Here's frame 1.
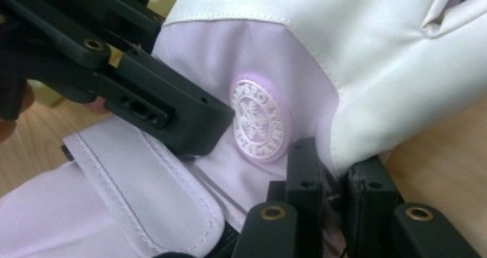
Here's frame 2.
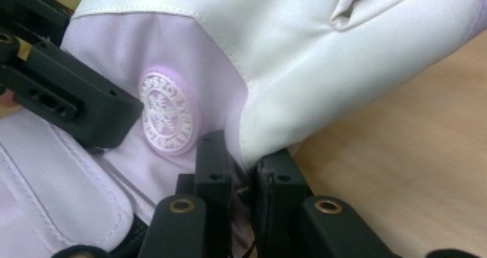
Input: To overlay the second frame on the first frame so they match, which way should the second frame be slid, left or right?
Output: right
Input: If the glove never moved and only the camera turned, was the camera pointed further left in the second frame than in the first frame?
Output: no
